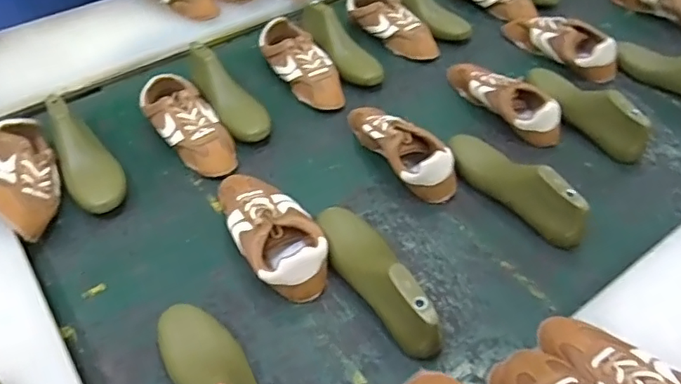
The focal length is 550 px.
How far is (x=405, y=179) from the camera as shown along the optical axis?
2.735 feet

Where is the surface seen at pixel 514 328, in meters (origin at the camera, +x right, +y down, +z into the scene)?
(0.223, 0.175, 0.708)

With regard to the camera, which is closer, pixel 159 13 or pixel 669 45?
pixel 159 13

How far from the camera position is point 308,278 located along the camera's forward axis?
2.357 feet

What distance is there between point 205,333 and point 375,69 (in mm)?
595

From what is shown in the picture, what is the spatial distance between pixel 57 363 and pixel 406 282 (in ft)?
1.357

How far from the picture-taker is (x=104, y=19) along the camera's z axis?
3.654ft

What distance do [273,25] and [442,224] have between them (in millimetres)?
535

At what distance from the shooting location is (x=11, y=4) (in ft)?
3.816

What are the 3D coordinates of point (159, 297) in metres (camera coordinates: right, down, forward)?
(-0.247, 0.143, 0.751)

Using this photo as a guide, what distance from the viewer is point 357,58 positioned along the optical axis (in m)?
1.046

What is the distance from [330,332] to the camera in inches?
27.88

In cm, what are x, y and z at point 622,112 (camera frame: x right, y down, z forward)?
(45.3, -12.8, 88.5)

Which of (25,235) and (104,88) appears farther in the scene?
(104,88)

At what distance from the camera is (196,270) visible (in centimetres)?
77.8

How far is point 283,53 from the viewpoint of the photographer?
3.385 feet

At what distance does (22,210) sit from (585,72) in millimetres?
1002

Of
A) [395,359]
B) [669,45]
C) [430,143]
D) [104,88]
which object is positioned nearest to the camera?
[395,359]

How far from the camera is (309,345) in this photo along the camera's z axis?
69.6cm

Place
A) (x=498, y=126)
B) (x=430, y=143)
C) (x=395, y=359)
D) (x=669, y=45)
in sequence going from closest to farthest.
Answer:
(x=395, y=359)
(x=430, y=143)
(x=498, y=126)
(x=669, y=45)

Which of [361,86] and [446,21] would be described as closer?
[361,86]

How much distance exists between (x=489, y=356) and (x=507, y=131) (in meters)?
0.426

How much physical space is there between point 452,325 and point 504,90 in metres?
0.433
